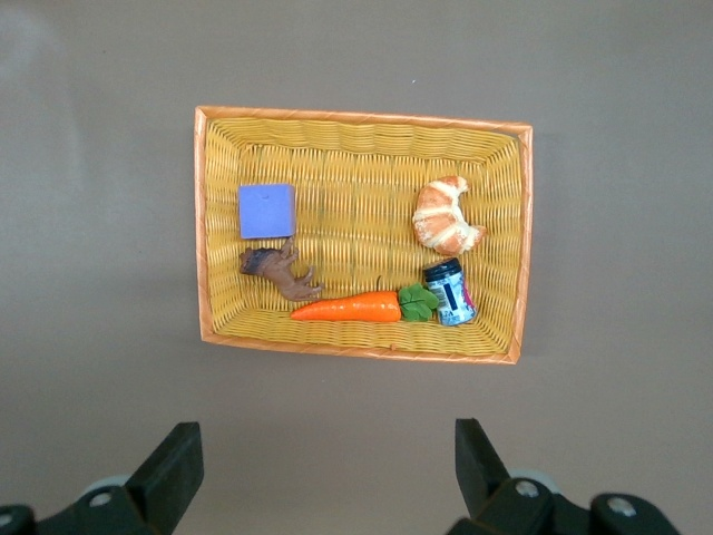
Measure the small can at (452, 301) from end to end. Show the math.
True span ≈ 8.0 cm
Opposite edges: (439, 262), (460, 324)
Span in the image = √((460 − 439)² + (324 − 262)²) = 65 px
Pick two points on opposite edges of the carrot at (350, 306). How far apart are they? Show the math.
True span ≈ 12.0 cm
Opposite edges: (305, 306), (399, 306)
Span in the image = 399 − 305 = 94 px
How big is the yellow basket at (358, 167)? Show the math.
True span ≈ 39.1 cm
Opposite edges: (196, 226), (530, 243)
Span in the image = √((530 − 196)² + (243 − 226)²) = 334 px
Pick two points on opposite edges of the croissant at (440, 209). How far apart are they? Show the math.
True span ≈ 9.2 cm
Opposite edges: (430, 183), (459, 253)
Span in the image = √((459 − 430)² + (253 − 183)²) = 76 px
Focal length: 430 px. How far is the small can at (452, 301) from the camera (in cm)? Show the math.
Depth = focal length × true span / span in the image = 430 × 8.0 / 65 = 52.9 cm
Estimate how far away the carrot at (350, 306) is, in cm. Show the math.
Depth = focal length × true span / span in the image = 430 × 12.0 / 94 = 54.9 cm
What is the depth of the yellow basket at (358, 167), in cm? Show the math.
Depth = focal length × true span / span in the image = 430 × 39.1 / 334 = 50.3 cm
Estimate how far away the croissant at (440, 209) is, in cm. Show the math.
Depth = focal length × true span / span in the image = 430 × 9.2 / 76 = 52.1 cm
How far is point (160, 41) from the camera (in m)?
0.554
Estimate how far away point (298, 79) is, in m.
0.552
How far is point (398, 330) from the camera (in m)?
0.547
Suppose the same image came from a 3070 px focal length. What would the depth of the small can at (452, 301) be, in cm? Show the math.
Depth = focal length × true span / span in the image = 3070 × 8.0 / 65 = 377.8 cm
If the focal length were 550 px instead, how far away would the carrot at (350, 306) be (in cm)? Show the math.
Depth = focal length × true span / span in the image = 550 × 12.0 / 94 = 70.2 cm
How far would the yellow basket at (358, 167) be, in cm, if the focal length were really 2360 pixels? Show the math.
Depth = focal length × true span / span in the image = 2360 × 39.1 / 334 = 276.3 cm
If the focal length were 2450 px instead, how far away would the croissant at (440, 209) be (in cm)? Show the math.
Depth = focal length × true span / span in the image = 2450 × 9.2 / 76 = 296.6 cm
